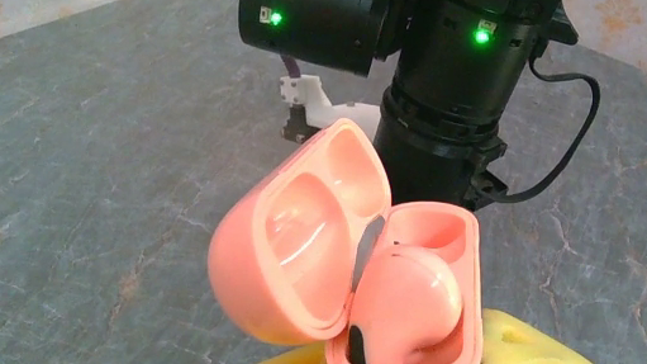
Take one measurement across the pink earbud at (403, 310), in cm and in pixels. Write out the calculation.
Real size ~ 1.4 cm
Opposite edges: (351, 307), (460, 314)
Size in pixels = sqrt((460 - 351)**2 + (314 - 307)**2) = 109 px
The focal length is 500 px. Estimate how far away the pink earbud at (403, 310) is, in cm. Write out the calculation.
Depth = focal length * real size / size in pixels = 500 * 1.4 / 109 = 6.4 cm
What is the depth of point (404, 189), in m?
0.249
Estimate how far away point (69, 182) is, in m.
0.371
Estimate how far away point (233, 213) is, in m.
0.063
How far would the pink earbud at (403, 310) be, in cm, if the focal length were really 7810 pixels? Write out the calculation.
Depth = focal length * real size / size in pixels = 7810 * 1.4 / 109 = 100.3 cm
